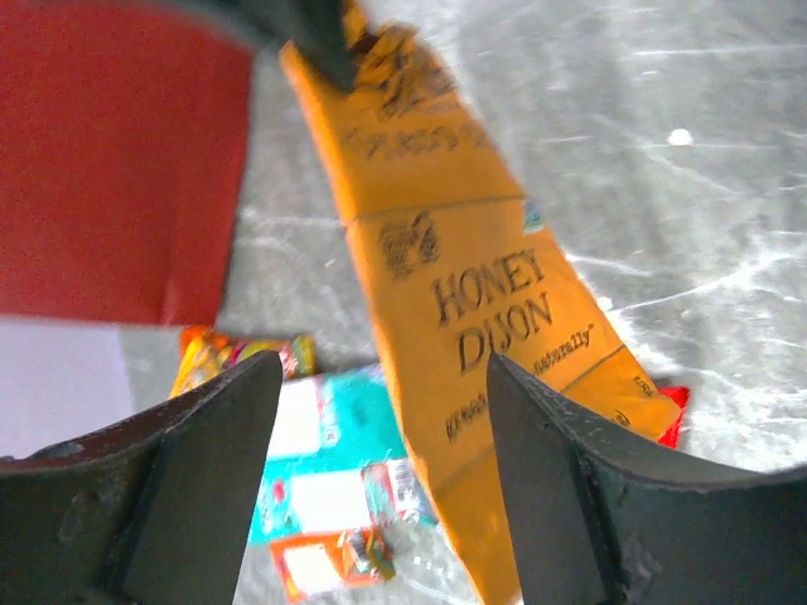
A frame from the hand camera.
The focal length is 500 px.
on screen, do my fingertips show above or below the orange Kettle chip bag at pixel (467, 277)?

below

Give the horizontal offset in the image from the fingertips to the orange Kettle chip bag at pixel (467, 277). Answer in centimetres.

right 2.3 cm

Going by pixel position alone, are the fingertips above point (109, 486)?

yes

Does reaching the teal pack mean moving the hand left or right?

left

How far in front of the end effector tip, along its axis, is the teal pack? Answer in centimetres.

about 6.7 cm

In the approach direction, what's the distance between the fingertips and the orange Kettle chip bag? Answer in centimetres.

about 5.1 cm

